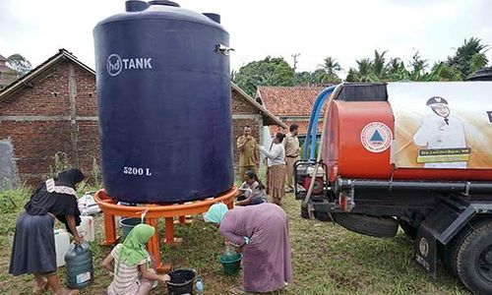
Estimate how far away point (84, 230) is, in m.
5.266
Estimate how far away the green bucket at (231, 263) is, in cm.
429.7
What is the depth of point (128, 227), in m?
5.115
